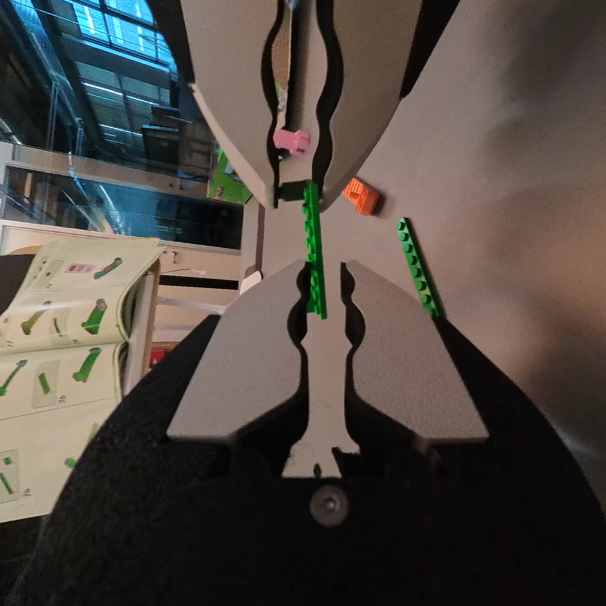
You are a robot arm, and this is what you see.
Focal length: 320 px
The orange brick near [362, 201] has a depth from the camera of 20.6 centimetres.
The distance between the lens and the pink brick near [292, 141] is 33.6 centimetres.
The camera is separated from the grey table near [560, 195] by 10.2 centimetres.
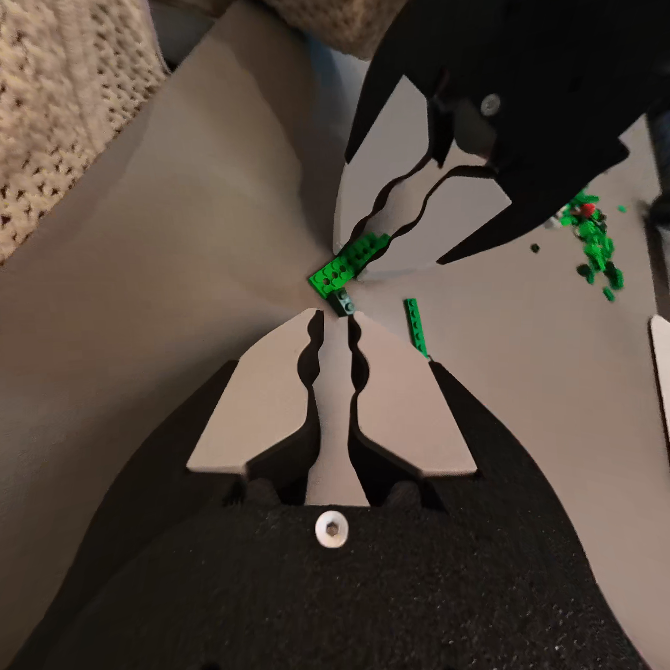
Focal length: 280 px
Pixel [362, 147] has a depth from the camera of 13.1 centimetres.
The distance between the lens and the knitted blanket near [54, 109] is 11.0 centimetres.
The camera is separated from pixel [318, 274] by 17.1 centimetres.
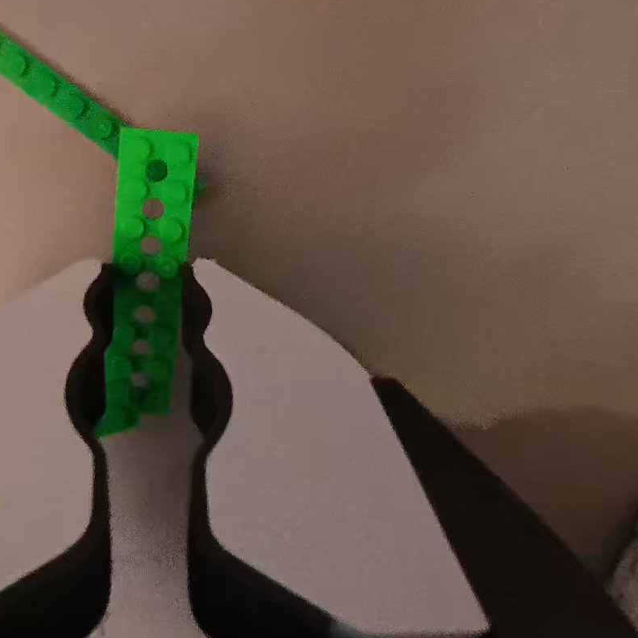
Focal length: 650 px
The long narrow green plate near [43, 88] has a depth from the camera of 14.0 centimetres.
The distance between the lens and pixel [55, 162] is 14.8 centimetres.
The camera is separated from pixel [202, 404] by 10.5 centimetres.
